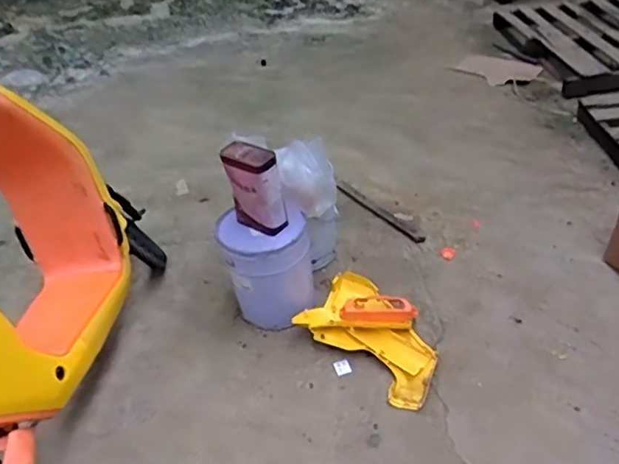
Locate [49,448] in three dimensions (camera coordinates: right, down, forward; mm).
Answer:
(-741, 622, 1662)

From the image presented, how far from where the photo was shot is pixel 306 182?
1.87 meters

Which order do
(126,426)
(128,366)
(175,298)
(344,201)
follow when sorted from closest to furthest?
(126,426) → (128,366) → (175,298) → (344,201)

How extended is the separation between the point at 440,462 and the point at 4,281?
183.1 centimetres

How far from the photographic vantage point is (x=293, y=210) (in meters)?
1.82

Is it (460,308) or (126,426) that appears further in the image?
(460,308)

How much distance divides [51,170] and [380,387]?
3.772 feet

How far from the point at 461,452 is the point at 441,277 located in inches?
27.98

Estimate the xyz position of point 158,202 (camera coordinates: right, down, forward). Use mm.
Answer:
(-664, -128, 2621)

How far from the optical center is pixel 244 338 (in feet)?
6.27

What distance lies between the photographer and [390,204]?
2455 mm

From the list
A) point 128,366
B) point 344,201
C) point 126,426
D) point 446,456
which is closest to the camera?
point 446,456

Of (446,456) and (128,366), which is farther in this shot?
(128,366)

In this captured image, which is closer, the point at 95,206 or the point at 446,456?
the point at 446,456

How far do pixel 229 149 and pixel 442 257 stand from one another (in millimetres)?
917

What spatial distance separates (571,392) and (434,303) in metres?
0.53

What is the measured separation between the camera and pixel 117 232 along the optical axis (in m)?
1.86

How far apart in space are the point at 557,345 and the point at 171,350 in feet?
4.16

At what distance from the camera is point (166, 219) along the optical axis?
2.52 metres

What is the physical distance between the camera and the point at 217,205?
256.8 cm

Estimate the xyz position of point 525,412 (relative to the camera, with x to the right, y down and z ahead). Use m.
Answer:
(0.625, 0.525, 1.567)

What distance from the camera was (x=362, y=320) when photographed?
186.5 cm

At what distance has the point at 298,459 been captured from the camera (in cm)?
153.7
